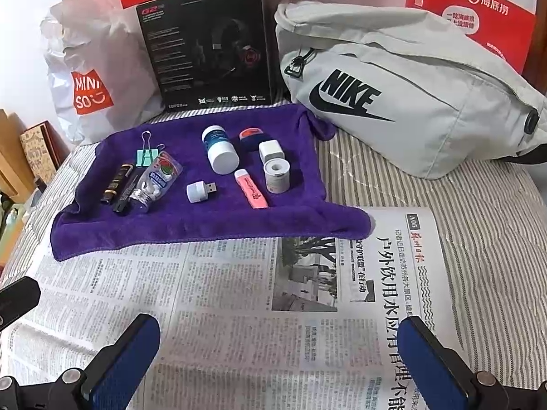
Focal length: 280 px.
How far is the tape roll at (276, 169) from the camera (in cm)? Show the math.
Real size ~ 4.2 cm
Edge pixels: (277, 158), (277, 193)
Apparent size = 193 - 158 = 35 px
Distance from the camera = focal length * real size / apparent size = 280 * 4.2 / 35 = 33.6 cm
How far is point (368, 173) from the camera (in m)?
0.346
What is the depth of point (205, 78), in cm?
42.2
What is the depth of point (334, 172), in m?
0.351
